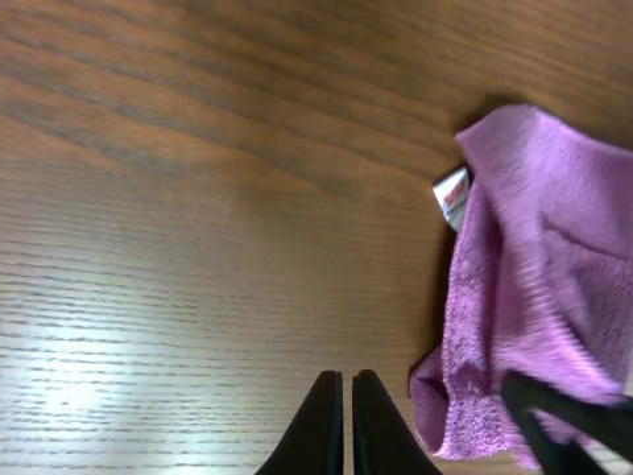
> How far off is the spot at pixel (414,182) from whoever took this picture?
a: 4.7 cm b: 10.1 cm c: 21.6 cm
c
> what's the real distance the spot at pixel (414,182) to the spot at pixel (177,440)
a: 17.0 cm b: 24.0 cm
a
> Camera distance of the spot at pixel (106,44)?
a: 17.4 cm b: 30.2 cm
a
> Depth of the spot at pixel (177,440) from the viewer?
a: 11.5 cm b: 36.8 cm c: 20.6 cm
c
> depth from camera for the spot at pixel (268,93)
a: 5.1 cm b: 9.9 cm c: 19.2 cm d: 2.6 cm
c
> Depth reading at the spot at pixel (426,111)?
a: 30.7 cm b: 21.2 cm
b
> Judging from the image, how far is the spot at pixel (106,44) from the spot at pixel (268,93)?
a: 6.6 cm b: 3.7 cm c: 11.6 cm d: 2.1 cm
a
